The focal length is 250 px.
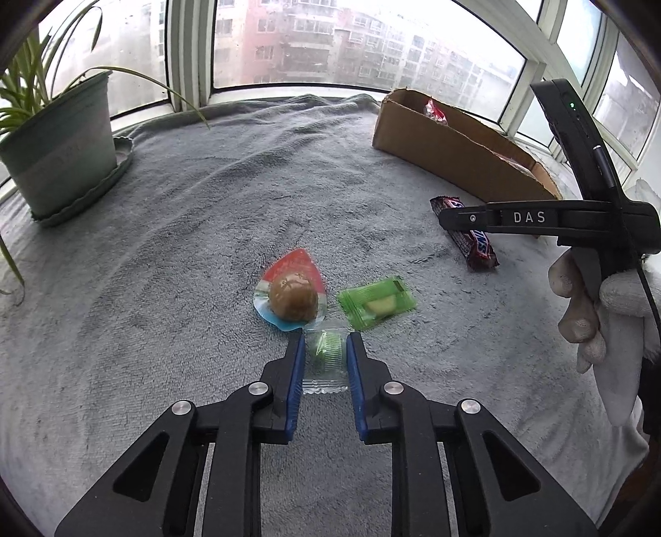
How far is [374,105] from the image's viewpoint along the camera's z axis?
14.24 inches

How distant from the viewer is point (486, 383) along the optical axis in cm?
12.5

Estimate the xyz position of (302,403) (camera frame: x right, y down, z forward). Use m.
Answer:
(-0.011, 0.061, 0.109)

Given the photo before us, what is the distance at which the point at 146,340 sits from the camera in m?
0.110

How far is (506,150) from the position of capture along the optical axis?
302 mm

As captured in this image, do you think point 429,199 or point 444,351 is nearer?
point 444,351

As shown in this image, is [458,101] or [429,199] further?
[458,101]

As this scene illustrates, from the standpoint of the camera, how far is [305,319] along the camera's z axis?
128 millimetres

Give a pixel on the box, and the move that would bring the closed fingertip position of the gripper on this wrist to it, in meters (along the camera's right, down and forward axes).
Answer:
[450,148], offset (0.133, -0.168, 0.092)

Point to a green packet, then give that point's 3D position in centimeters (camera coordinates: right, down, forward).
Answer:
(377, 302), at (3.0, 1.6, 14.3)

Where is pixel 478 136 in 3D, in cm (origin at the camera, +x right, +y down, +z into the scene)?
(24.9, -22.6, 31.5)

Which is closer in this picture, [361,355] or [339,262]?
[361,355]

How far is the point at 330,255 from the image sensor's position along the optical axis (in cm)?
16.3

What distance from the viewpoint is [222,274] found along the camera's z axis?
14.2cm

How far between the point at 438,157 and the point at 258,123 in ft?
0.714

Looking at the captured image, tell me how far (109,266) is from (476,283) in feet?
0.885

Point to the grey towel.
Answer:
(186, 248)

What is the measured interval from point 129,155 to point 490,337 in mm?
364

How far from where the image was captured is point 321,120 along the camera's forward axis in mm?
289

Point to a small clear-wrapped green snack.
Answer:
(326, 355)

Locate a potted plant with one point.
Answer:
[62, 144]

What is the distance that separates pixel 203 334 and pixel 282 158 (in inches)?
6.89
